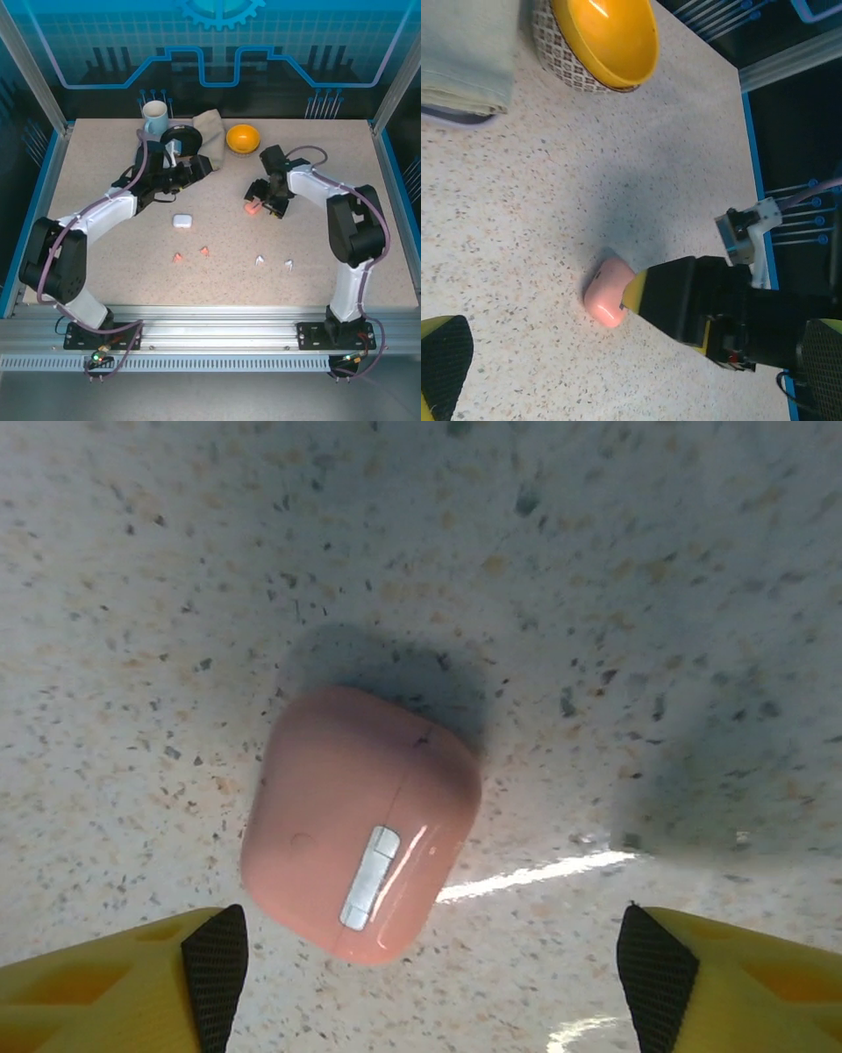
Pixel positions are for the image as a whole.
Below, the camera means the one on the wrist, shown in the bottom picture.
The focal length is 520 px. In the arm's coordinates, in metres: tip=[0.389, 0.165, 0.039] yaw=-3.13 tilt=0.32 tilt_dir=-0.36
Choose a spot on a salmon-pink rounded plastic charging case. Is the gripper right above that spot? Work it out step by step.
Salmon-pink rounded plastic charging case: pixel (358, 822)
Where the gripper would land: (447, 893)
Offset right in the image: about -0.015 m
Offset up in the image: about 0.017 m
Image right, in the arm's axes = (cos(yaw), sin(yaw)) = (cos(-3.13), sin(-3.13)) = (-1.000, -0.012)
Image up, in the arm's axes = (-sin(yaw), cos(yaw)) = (0.012, -1.000)
Move = offset right * image right + offset up * image up = -0.015 * (-1.000, -0.012) + 0.017 * (0.012, -1.000) = (0.015, -0.017) m
New position = tip + move = (0.389, 0.165) + (0.015, -0.017) = (0.404, 0.148) m
Length of the move = sqrt(0.015^2 + (-0.017)^2) = 0.023 m
Lined up (within 0.02 m)? 0.023 >= 0.02, so no
